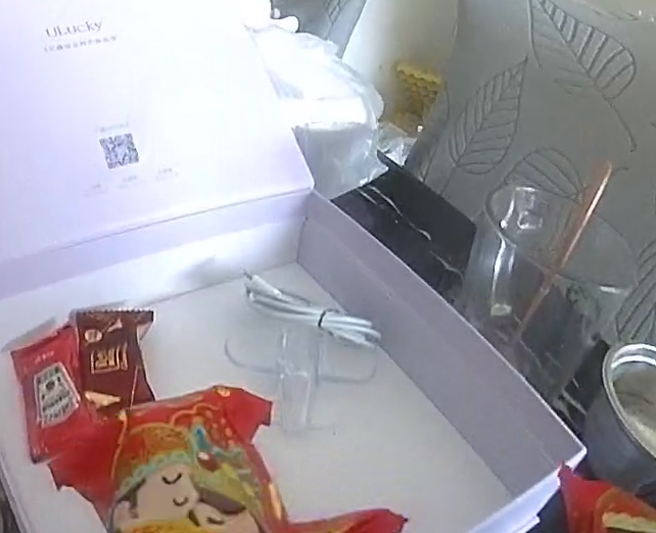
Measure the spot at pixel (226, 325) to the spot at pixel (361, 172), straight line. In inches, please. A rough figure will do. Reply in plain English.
Looks like 7 inches.
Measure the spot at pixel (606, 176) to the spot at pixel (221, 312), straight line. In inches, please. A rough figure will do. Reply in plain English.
Looks like 9 inches.
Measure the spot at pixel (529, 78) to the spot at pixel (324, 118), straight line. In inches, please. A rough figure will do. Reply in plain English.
Looks like 11 inches.
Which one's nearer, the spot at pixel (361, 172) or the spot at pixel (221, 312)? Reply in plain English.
The nearer one is the spot at pixel (221, 312).
